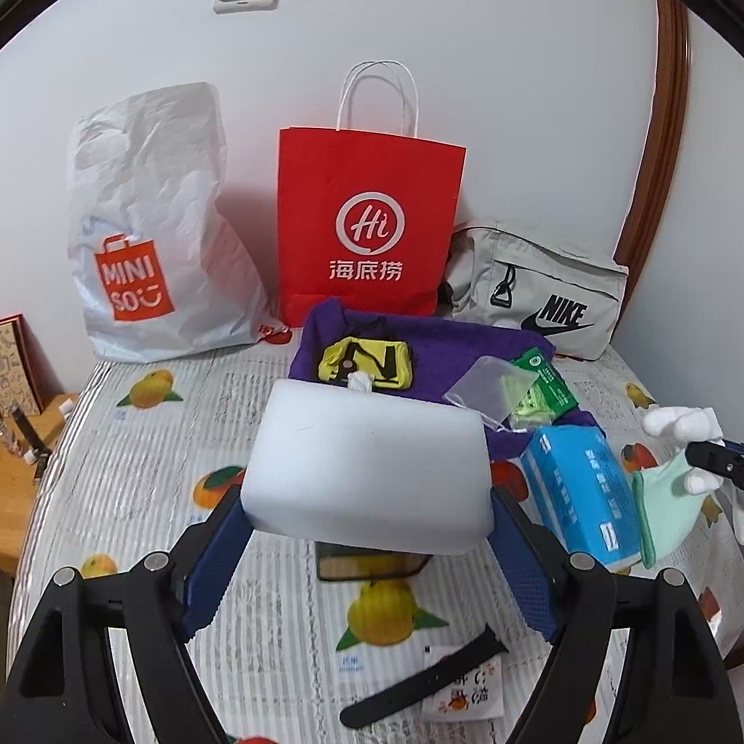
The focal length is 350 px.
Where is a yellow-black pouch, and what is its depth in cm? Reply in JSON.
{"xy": [366, 363], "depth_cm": 41.4}
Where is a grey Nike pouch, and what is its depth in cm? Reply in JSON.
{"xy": [541, 291], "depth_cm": 46.4}
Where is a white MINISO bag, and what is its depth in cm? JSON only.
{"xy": [157, 239], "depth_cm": 27.5}
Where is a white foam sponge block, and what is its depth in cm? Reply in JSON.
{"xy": [369, 463], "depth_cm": 11.1}
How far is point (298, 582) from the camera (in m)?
0.245
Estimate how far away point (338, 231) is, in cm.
40.1
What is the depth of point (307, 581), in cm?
24.7
